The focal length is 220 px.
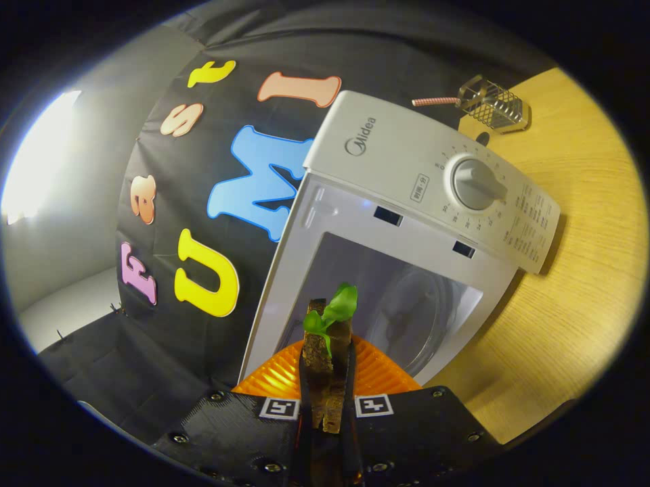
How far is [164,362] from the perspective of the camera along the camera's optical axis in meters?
0.714

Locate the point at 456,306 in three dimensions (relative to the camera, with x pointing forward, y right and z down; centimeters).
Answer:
(20.9, 14.8, 7.9)

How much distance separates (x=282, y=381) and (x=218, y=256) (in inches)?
27.34

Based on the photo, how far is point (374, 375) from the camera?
8.3 centimetres

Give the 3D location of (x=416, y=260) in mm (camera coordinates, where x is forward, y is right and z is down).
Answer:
(172, 76, 15)

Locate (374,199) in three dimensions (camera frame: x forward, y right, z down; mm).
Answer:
(151, 34, -36)

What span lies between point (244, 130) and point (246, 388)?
2.467 feet

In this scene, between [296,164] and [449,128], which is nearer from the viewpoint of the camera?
[449,128]

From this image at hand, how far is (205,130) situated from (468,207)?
846 mm

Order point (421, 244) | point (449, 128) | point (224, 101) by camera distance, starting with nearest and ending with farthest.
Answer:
point (449, 128) < point (421, 244) < point (224, 101)

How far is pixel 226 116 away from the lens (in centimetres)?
59.5

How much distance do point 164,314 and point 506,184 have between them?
3.861ft

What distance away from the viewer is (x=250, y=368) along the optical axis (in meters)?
0.218

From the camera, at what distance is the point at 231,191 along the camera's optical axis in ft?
2.092

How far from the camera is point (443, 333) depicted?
0.209 m

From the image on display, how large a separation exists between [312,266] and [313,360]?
9.8 centimetres

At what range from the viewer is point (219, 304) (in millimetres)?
717

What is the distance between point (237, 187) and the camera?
632 millimetres

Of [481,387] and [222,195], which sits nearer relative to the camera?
[481,387]

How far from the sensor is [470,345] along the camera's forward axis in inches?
7.58

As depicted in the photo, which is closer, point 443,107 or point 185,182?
point 443,107

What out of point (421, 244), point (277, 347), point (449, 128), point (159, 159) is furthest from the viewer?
point (159, 159)

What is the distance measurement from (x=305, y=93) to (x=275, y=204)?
1.383 feet
